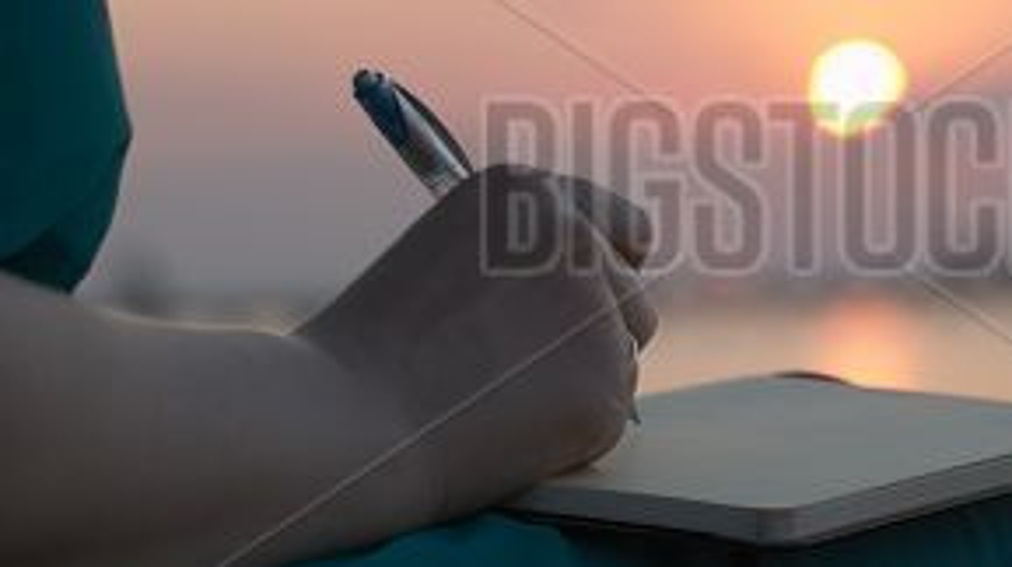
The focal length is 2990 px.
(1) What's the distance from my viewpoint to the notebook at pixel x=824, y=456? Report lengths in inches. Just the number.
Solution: 35.0
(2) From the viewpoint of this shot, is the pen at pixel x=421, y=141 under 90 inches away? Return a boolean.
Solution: True
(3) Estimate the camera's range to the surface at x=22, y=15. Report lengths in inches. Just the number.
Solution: 30.5
